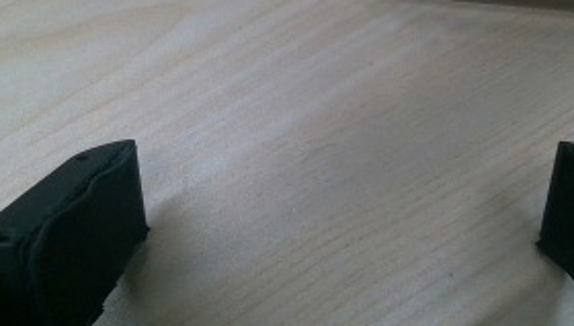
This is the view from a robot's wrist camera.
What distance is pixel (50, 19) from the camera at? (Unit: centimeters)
about 13.1 centimeters

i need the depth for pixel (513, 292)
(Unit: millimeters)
about 97 millimeters

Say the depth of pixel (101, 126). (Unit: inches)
about 4.6 inches

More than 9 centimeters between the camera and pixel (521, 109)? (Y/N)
Y

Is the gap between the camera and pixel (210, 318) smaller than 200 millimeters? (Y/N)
Y

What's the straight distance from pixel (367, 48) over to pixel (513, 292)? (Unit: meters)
about 0.071 meters

